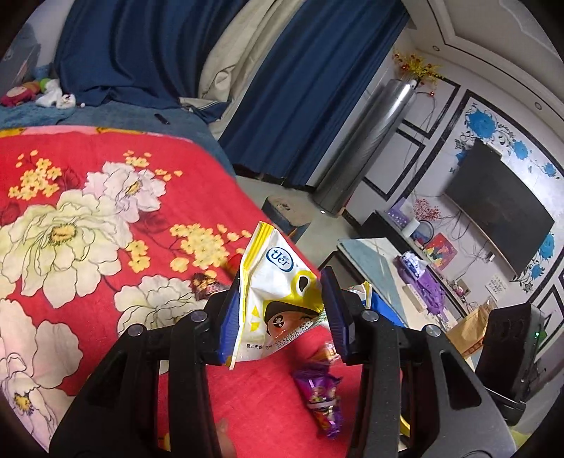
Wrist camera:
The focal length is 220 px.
In this photo, does the purple candy wrapper at (321, 398) lie less than 370 mm from the point the shot was taken from? True or false?

true

In this image, which is closer: the brown wrapper at (206, 285) or the low table at (374, 261)?

the brown wrapper

How far does the camera sit from point (189, 86)? [millimeters]

1161 mm

Does point (296, 156) lie farther from the camera than point (114, 303)? True or false?

true

